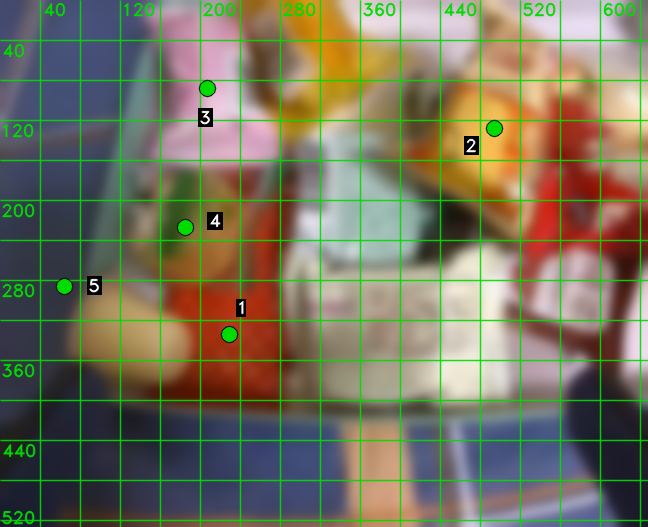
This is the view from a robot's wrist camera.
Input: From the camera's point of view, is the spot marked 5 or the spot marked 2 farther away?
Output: the spot marked 5
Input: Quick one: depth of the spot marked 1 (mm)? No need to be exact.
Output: 217 mm
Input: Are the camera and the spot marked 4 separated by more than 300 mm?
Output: no
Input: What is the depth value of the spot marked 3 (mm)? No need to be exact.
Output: 228 mm
